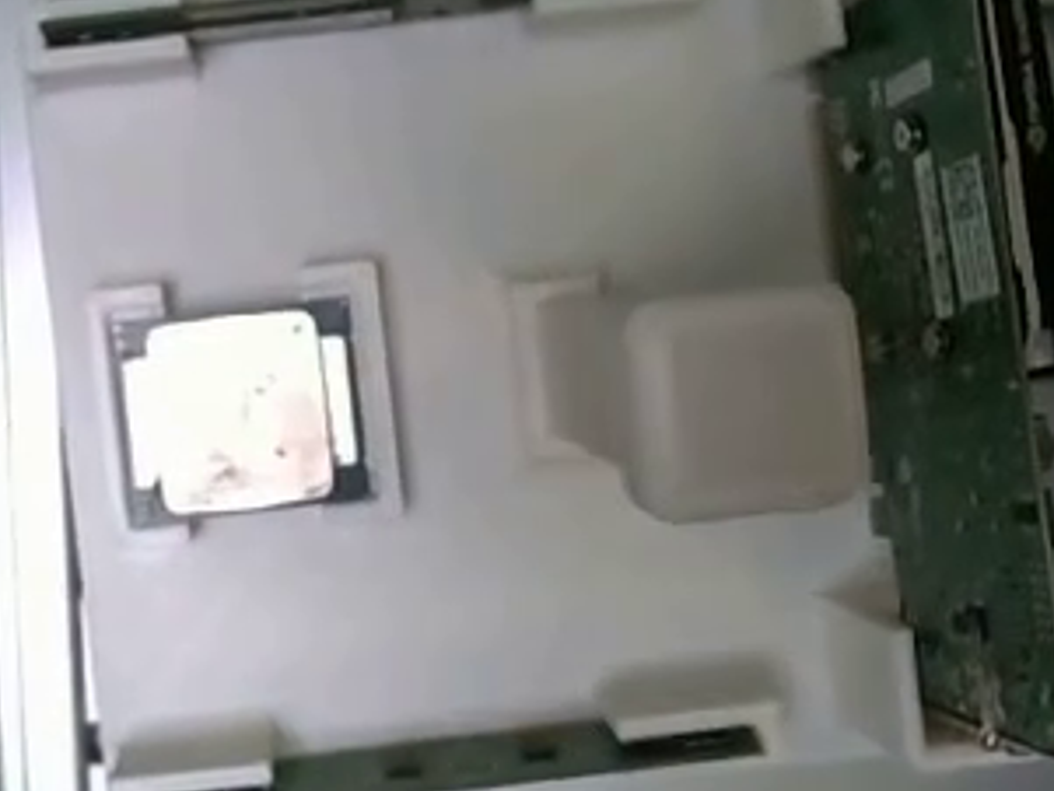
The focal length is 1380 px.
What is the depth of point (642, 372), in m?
0.17
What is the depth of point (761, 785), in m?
0.32
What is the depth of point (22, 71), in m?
0.32
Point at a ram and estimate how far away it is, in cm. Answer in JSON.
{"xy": [334, 778], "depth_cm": 30.2}
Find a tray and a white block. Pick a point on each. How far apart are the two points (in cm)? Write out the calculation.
Tray: pixel (267, 176), depth ≈ 31.6 cm
White block: pixel (740, 390), depth ≈ 17.3 cm
Gap in the image plane ≈ 7.9 cm
Depth gap = 31.6 - 17.3 = 14.3 cm
Straight-line distance = √(gap in the image plane² + depth gap²) = √(7.9² + 14.3²) = 16.3 cm
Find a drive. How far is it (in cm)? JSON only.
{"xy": [1024, 106], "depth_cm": 24.3}
